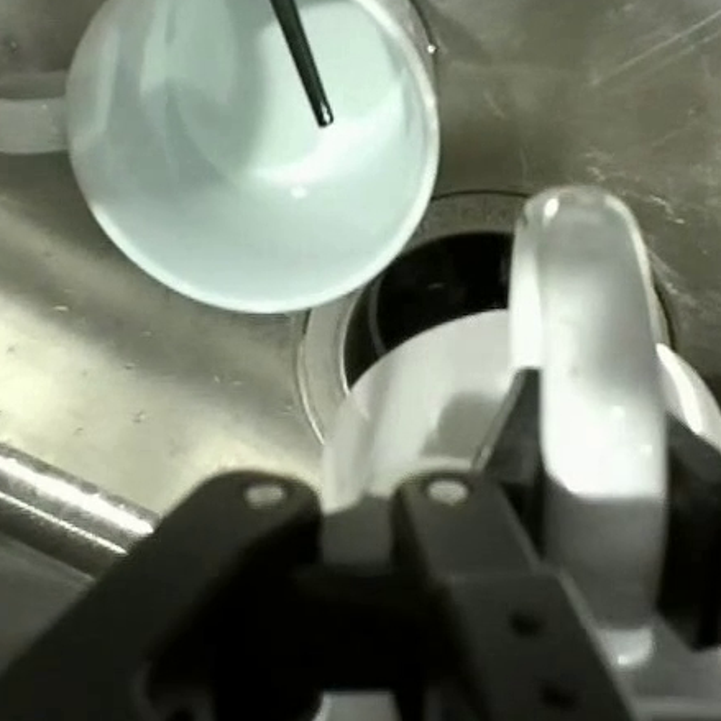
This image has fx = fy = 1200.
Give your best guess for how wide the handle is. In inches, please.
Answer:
0.7 in.
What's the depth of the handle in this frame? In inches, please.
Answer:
5.7 in.
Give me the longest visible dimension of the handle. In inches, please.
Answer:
2.3 in.
